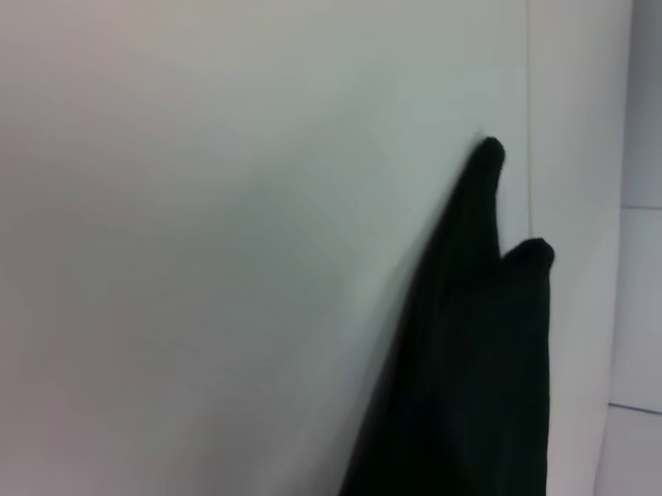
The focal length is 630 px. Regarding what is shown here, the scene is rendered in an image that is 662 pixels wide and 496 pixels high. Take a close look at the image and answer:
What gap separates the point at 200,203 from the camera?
115 mm

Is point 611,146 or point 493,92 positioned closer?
point 493,92

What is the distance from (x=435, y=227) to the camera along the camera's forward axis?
23.4cm

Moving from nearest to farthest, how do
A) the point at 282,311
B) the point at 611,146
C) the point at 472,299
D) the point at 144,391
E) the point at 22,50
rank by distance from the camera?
the point at 22,50
the point at 144,391
the point at 282,311
the point at 472,299
the point at 611,146

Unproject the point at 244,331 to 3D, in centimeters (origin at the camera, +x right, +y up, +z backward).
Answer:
(-1.6, -1.7, -13.1)

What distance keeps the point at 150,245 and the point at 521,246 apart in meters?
0.232

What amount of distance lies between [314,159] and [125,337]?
0.067m

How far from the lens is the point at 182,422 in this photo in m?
0.117

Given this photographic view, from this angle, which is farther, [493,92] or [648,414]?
[648,414]

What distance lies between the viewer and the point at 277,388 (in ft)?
0.476

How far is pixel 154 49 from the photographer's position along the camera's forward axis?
0.332 ft

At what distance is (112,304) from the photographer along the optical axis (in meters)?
0.099

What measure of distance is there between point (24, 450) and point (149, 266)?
3.3 centimetres

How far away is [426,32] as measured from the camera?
0.205 m

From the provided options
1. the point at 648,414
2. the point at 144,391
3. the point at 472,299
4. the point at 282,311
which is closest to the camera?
the point at 144,391

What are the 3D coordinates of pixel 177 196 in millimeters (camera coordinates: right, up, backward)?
(-25, 10, -109)

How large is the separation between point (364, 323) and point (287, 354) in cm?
4.3

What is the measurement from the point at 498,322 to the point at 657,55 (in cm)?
71.4

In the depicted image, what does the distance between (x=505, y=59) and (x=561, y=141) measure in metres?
0.172

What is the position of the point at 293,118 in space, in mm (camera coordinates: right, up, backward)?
(-7, 30, -139)

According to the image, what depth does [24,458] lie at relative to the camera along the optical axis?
88 mm

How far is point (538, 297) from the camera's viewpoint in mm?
285

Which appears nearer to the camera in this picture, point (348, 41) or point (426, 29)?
point (348, 41)
